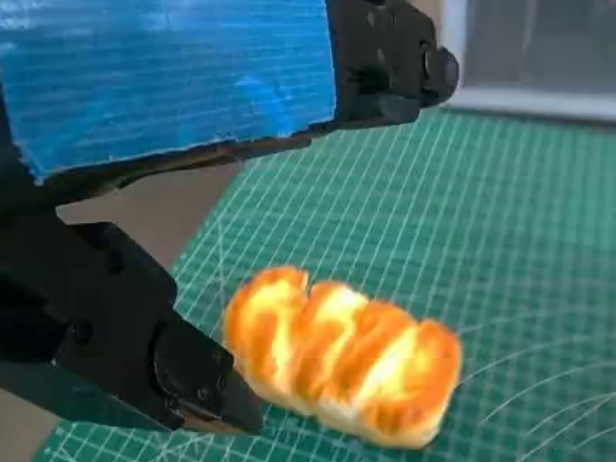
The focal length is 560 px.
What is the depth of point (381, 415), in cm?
22.9
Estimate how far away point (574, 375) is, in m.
0.27
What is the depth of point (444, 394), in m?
0.23
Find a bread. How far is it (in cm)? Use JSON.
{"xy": [337, 356], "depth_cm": 23.9}
